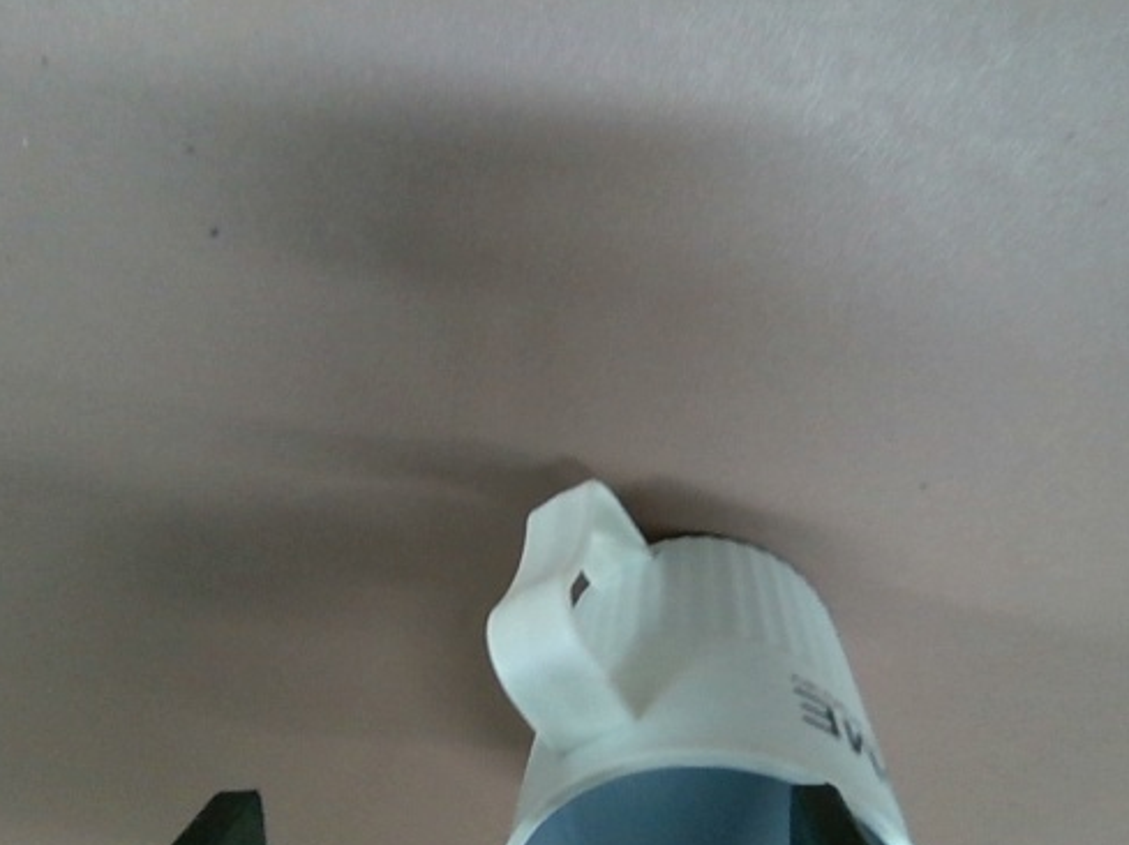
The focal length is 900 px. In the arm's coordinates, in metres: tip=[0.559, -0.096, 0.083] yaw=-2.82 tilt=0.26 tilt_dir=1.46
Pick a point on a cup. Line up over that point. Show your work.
Cup: pixel (679, 679)
Spot straight below the gripper: (531, 799)
Gap right in the picture ≈ 0.027 m
Gap up in the picture ≈ 0.013 m
Picture right, in the arm's axes = (cos(yaw), sin(yaw)) = (cos(-2.82), sin(-2.82)) = (-0.949, -0.316)
Picture up, in the arm's axes = (-sin(yaw), cos(yaw)) = (0.316, -0.949)
Move = gap right · picture right + gap up · picture up = 0.027 · (-0.949, -0.316) + 0.013 · (0.316, -0.949) = (-0.022, -0.021) m
Target = tip + move = (0.559, -0.096) + (-0.022, -0.021) = (0.537, -0.117) m
Distance to move = √((-0.022)² + (-0.021)²) = 0.030 m
Lined up before moving (within 0.02 m)? 0.030 ≥ 0.02, so no
